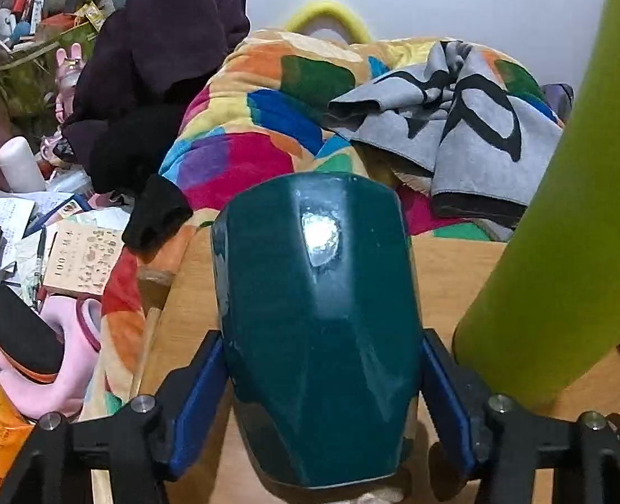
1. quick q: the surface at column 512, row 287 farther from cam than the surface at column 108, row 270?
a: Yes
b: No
b
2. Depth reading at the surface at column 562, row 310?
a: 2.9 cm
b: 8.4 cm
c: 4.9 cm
b
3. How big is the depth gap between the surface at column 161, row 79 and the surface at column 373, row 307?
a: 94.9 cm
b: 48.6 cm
b
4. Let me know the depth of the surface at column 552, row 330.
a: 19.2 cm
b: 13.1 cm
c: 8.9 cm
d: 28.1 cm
c
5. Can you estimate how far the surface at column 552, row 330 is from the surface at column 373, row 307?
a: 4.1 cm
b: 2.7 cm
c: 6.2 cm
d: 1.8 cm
c
